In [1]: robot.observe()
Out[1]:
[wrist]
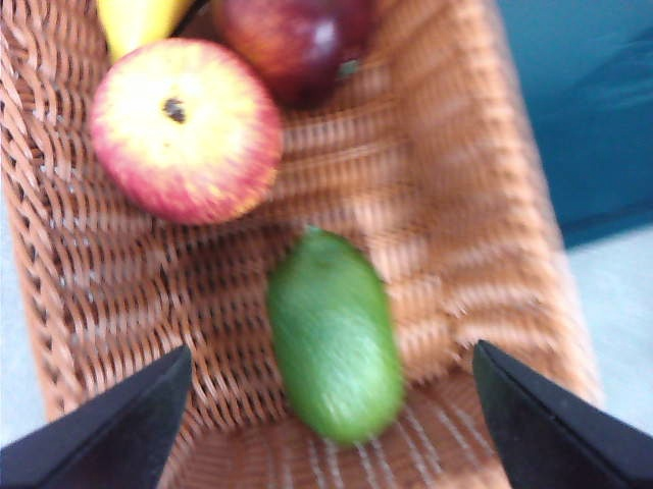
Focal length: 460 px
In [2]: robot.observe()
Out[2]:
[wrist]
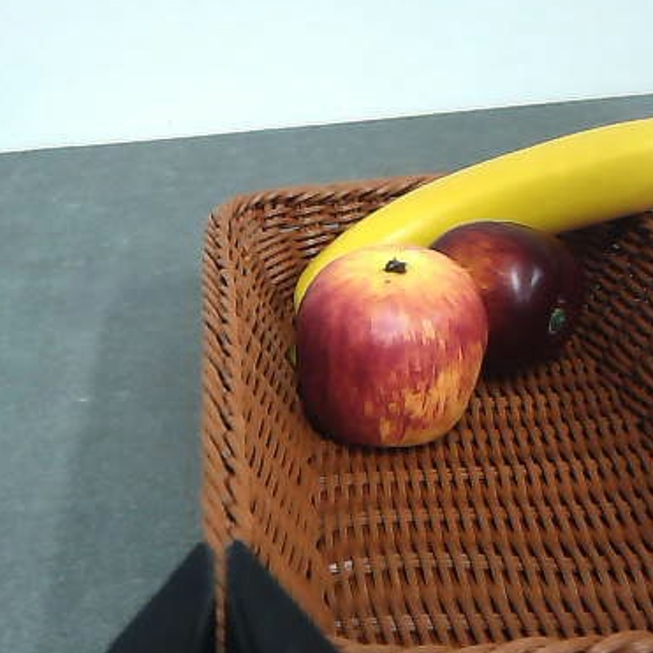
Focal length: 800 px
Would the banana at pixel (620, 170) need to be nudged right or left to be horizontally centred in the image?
left

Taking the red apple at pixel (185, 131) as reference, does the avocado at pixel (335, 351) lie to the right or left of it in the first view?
right

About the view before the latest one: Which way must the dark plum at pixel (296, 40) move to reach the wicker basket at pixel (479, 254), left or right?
right

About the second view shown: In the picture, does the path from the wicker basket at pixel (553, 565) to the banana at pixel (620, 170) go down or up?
up

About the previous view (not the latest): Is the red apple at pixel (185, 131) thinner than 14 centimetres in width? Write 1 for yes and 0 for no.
1

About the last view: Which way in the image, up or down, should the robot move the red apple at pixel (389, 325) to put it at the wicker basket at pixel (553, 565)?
down

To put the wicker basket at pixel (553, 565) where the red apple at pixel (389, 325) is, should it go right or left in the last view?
left

